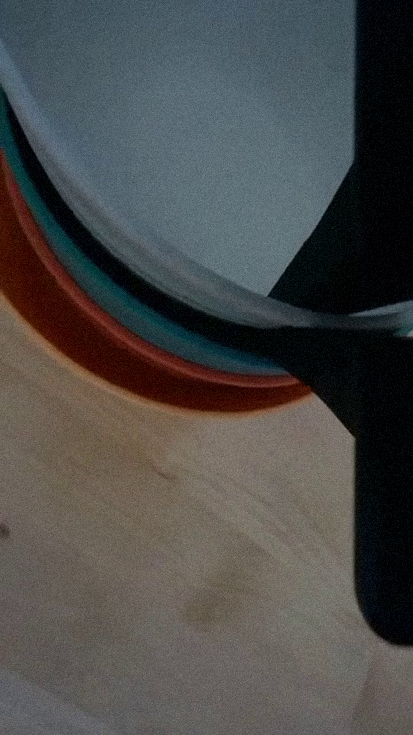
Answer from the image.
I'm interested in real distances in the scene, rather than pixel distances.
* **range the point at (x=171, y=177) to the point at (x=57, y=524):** 134 mm.
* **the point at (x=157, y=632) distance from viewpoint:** 148 mm.
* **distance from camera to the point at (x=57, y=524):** 146 mm.
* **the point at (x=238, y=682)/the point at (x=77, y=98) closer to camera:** The point at (x=77, y=98).
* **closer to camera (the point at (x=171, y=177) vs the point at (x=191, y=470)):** The point at (x=171, y=177).
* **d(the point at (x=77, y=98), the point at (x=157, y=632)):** 187 mm.
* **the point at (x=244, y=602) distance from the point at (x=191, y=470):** 62 mm.
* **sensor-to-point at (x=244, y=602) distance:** 162 mm.
